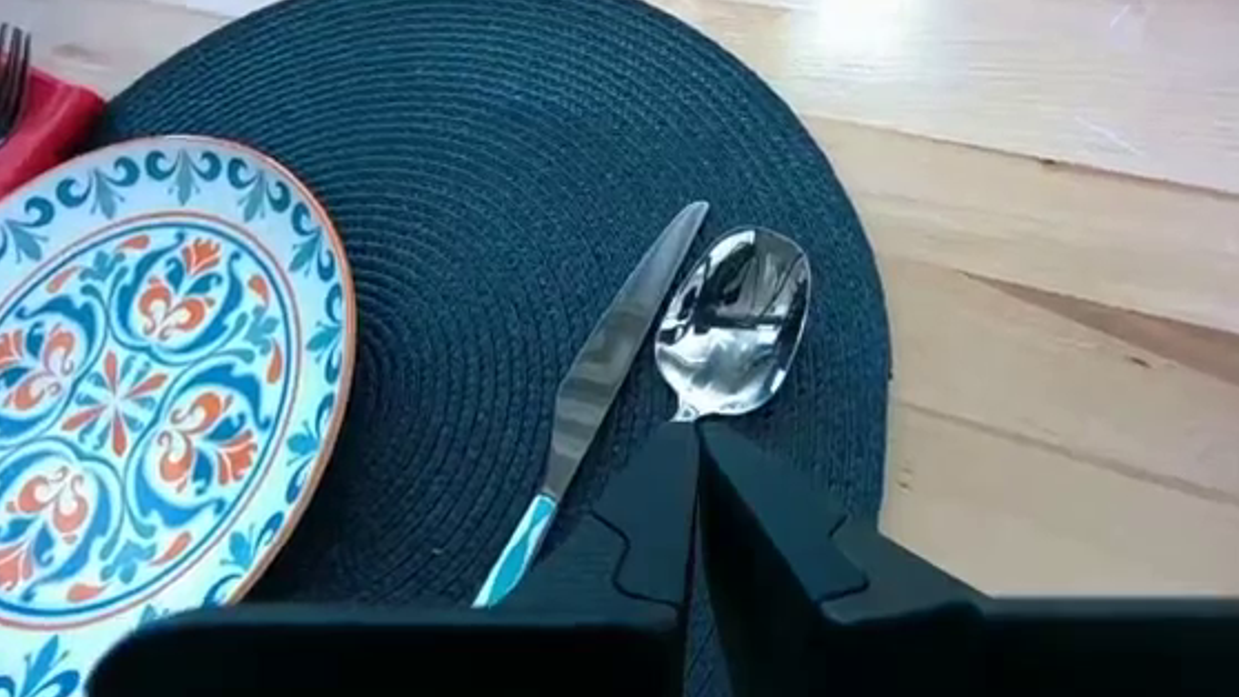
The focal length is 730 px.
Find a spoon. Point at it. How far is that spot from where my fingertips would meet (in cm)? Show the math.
Where the fingertips would meet: at (712, 466), depth ≈ 10.9 cm
Spoon: at (733, 318), depth ≈ 20.6 cm
Ahead = object depth − fingertip depth = 20.6 − 10.9 = 9.7 cm
Right of the fingertips ≈ 1.5 cm
Down from the fingertips ≈ -2.5 cm
Total distance = √(ahead² + right² + down²) = √(9.7² + 1.5² + (-2.5)²) = 10.1 cm
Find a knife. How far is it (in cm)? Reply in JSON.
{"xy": [607, 356], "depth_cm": 23.4}
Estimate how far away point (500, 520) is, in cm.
22.4
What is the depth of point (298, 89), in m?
0.305
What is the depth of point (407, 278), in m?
0.261
